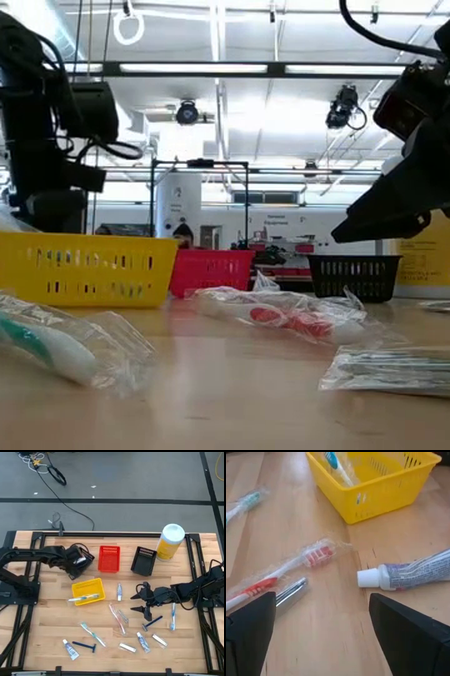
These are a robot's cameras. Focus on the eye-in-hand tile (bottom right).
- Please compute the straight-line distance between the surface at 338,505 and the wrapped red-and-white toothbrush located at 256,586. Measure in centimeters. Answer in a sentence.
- The direct distance between the surface at 338,505 and the wrapped red-and-white toothbrush located at 256,586 works out to 13.5 cm.
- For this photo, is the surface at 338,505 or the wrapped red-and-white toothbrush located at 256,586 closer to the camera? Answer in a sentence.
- When the surface at 338,505 and the wrapped red-and-white toothbrush located at 256,586 are compared by distance to the camera, the closer is the wrapped red-and-white toothbrush located at 256,586.
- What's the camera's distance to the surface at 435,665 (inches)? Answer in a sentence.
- From where the picture was taken, the surface at 435,665 is about 2.6 in away.
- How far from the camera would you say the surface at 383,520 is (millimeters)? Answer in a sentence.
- Relative to the camera, the surface at 383,520 sits at a depth of 257 mm.
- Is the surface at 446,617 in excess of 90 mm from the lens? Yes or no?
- Yes.
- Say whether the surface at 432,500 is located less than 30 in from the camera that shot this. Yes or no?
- Yes.
